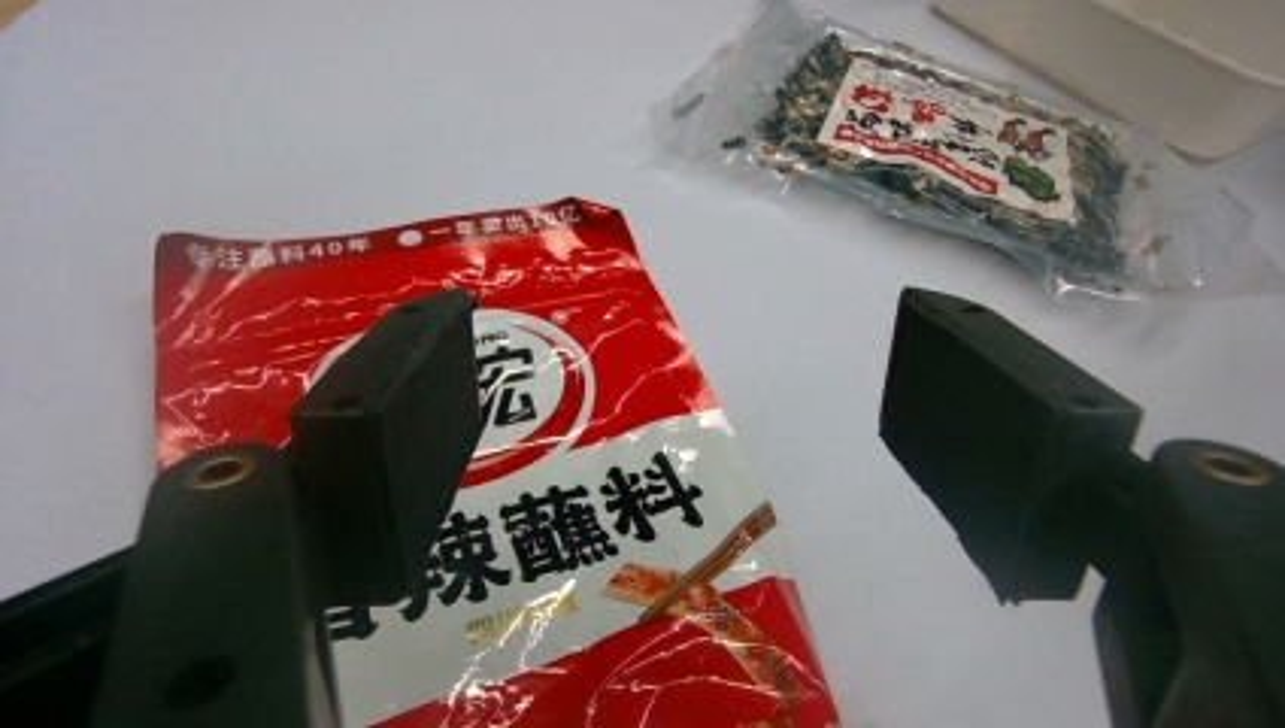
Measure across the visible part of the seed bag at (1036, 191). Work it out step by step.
True size ≈ 26.3 cm
Edge pixels: (711, 67), (1252, 273)
Size in the image = sqrt((1252 - 711)^2 + (273 - 67)^2) = 579 px
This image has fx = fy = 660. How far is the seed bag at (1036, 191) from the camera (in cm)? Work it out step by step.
Distance from the camera = focal length * true size / size in the image = 660 * 26.3 / 579 = 30.0 cm
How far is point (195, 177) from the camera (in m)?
0.25
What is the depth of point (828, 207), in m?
0.30
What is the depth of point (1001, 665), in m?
0.18
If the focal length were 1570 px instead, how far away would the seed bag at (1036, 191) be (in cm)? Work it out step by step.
Distance from the camera = focal length * true size / size in the image = 1570 * 26.3 / 579 = 71.3 cm
